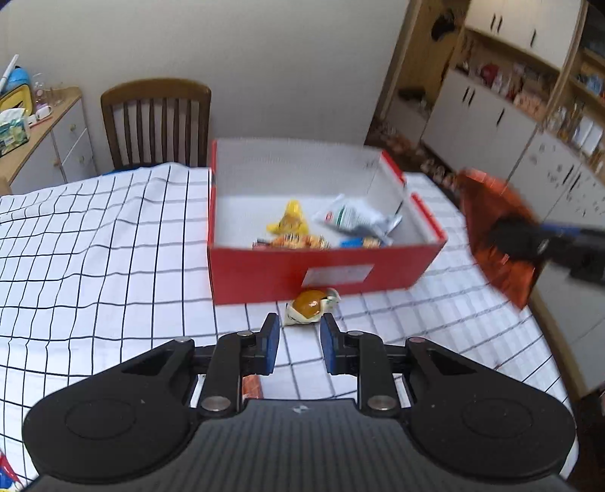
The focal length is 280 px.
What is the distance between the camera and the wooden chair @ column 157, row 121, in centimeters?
approx. 90.4 cm
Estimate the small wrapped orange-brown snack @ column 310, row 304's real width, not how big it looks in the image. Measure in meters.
approx. 0.038 m
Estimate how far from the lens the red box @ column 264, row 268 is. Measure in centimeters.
approx. 27.4 cm
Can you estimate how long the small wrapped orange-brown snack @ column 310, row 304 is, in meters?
approx. 0.060 m
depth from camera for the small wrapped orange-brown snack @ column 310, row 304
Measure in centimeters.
approx. 30.2 cm
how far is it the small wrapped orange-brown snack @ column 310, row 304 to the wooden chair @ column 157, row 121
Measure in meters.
approx. 0.993 m
